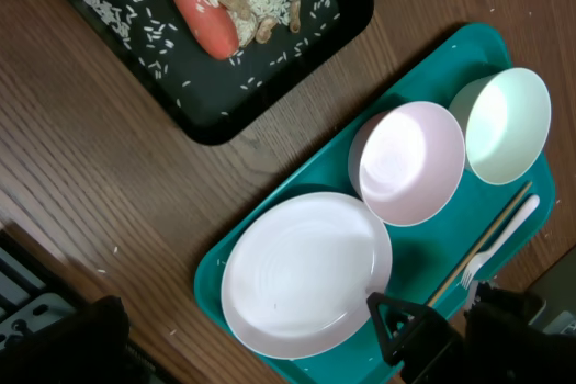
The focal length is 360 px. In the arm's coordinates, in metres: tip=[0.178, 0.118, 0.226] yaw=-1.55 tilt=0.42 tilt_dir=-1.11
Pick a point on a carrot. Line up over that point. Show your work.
Carrot: at (210, 23)
Where the gripper would land: (193, 156)
Error right in the picture ≈ 0.014 m
Error up in the picture ≈ 0.103 m
Picture right, in the arm's axes = (cos(yaw), sin(yaw)) = (cos(-1.55), sin(-1.55)) = (0.021, -1.000)
Picture up, in the arm's axes = (-sin(yaw), cos(yaw)) = (1.000, 0.021)
Move = error right · picture right + error up · picture up = 0.014 · (0.021, -1.000) + 0.103 · (1.000, 0.021) = (0.103, -0.012) m
New position = tip + move = (0.178, 0.118) + (0.103, -0.012) = (0.281, 0.106) m
Distance to move = √(0.103² + (-0.012)²) = 0.104 m
Already lined up (within 0.02 m)? 0.104 ≥ 0.02, so no
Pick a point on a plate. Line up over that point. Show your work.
Plate: at (309, 260)
Where the gripper would land: (193, 156)
Error right in the picture ≈ 0.110 m
Error up in the picture ≈ -0.117 m
Picture right, in the arm's axes = (cos(yaw), sin(yaw)) = (cos(-1.55), sin(-1.55)) = (0.021, -1.000)
Picture up, in the arm's axes = (-sin(yaw), cos(yaw)) = (1.000, 0.021)
Move = error right · picture right + error up · picture up = 0.110 · (0.021, -1.000) + (-0.117) · (1.000, 0.021) = (-0.115, -0.112) m
New position = tip + move = (0.178, 0.118) + (-0.115, -0.112) = (0.063, 0.006) m
Distance to move = √((-0.115)² + (-0.112)²) = 0.161 m
Already lined up (within 0.02 m)? 0.161 ≥ 0.02, so no
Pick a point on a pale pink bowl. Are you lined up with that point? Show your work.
Pale pink bowl: at (407, 149)
Where the gripper would land: (193, 156)
Error right in the picture ≈ 0.212 m
Error up in the picture ≈ -0.003 m
Picture right, in the arm's axes = (cos(yaw), sin(yaw)) = (cos(-1.55), sin(-1.55)) = (0.021, -1.000)
Picture up, in the arm's axes = (-sin(yaw), cos(yaw)) = (1.000, 0.021)
Move = error right · picture right + error up · picture up = 0.212 · (0.021, -1.000) + (-0.003) · (1.000, 0.021) = (0.001, -0.212) m
New position = tip + move = (0.178, 0.118) + (0.001, -0.212) = (0.179, -0.094) m
Distance to move = √(0.001² + (-0.212)²) = 0.212 m
Lined up (within 0.02 m)? 0.212 ≥ 0.02, so no
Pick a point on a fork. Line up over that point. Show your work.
Fork: at (483, 256)
Where the gripper would land: (193, 156)
Error right in the picture ≈ 0.356 m
Error up in the picture ≈ -0.153 m
Picture right, in the arm's axes = (cos(yaw), sin(yaw)) = (cos(-1.55), sin(-1.55)) = (0.021, -1.000)
Picture up, in the arm's axes = (-sin(yaw), cos(yaw)) = (1.000, 0.021)
Move = error right · picture right + error up · picture up = 0.356 · (0.021, -1.000) + (-0.153) · (1.000, 0.021) = (-0.146, -0.359) m
New position = tip + move = (0.178, 0.118) + (-0.146, -0.359) = (0.032, -0.241) m
Distance to move = √((-0.146)² + (-0.359)²) = 0.388 m
Already lined up (within 0.02 m)? 0.388 ≥ 0.02, so no
